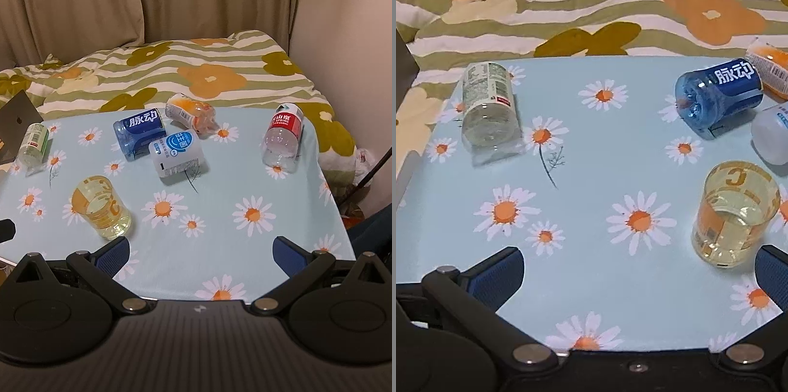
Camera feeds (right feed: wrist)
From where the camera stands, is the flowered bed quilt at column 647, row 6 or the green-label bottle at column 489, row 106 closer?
Between the flowered bed quilt at column 647, row 6 and the green-label bottle at column 489, row 106, the one more in the foreground is the green-label bottle.
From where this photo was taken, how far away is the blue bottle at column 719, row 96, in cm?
The blue bottle at column 719, row 96 sits 36.9 centimetres from the camera.
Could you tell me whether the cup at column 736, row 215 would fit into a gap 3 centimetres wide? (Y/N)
N
